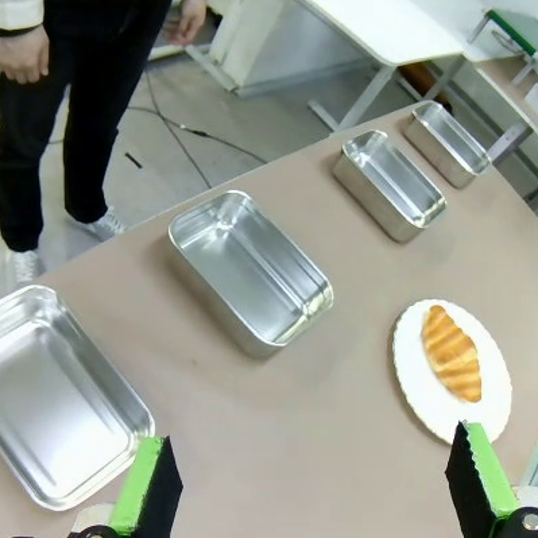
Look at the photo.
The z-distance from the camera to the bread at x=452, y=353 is 64.3 cm.
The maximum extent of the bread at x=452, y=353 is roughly 14.8 cm.
